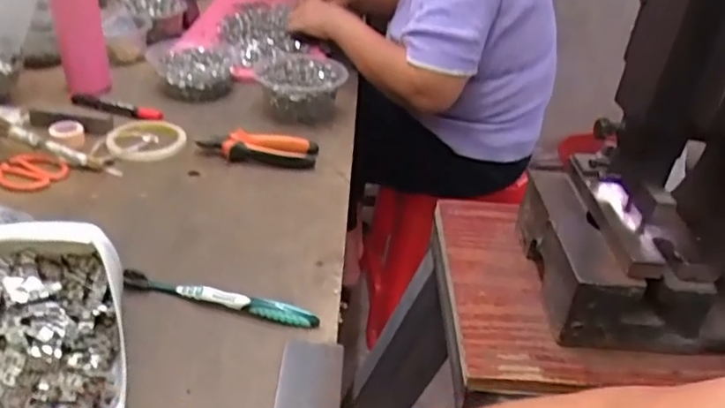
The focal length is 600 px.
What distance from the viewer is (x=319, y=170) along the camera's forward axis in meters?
0.765

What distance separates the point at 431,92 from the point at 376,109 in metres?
0.124

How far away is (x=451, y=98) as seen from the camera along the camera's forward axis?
42.66 inches

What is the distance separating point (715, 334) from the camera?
1.869 ft

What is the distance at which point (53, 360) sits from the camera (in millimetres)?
426

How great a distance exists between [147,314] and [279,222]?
0.187 metres

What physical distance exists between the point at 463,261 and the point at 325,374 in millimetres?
265

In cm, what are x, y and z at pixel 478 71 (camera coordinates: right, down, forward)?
(20.7, -23.6, 106.3)

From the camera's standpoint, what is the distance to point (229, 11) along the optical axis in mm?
1216

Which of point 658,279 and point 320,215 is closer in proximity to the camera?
point 658,279

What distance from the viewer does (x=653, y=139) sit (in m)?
0.530

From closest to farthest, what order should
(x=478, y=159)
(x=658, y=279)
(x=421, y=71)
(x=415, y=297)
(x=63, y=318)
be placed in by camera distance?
(x=63, y=318), (x=658, y=279), (x=415, y=297), (x=421, y=71), (x=478, y=159)

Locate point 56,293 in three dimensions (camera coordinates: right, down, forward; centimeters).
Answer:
(-23.1, 6.7, 45.0)

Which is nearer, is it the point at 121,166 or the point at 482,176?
the point at 121,166

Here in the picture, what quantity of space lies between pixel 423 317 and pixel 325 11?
21.84 inches

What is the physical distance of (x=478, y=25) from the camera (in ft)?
3.296

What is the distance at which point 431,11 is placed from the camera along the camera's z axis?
3.280 feet

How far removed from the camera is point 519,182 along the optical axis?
1.305m

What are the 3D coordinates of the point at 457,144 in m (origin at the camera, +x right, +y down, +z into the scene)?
(0.185, -0.116, 1.165)

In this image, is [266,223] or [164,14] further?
[164,14]

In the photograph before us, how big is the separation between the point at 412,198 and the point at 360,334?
15.14 inches

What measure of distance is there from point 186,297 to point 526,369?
1.033 ft

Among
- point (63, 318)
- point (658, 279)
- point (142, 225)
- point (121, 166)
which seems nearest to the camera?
point (63, 318)
